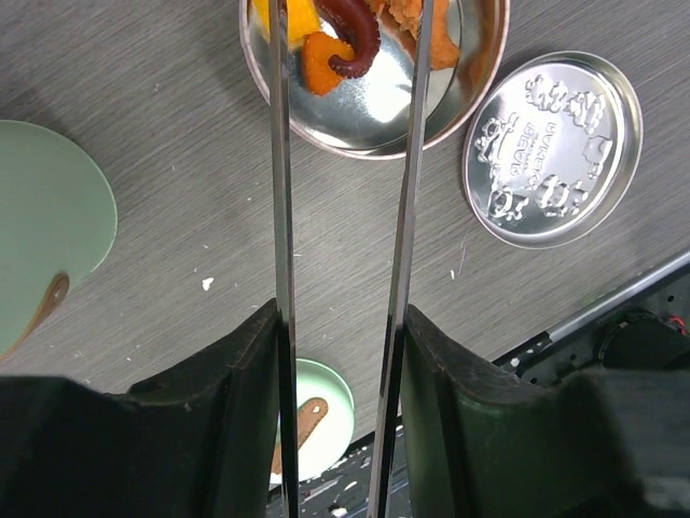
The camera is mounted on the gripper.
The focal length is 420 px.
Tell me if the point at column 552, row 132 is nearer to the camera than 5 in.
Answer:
No
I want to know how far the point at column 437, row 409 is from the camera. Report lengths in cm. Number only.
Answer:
7.6
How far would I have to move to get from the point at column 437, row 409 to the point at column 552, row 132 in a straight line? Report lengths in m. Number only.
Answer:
0.292
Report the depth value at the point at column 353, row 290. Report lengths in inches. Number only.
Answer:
12.7
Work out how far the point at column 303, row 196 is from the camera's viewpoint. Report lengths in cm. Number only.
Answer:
29.1
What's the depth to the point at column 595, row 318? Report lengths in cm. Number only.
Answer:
37.2
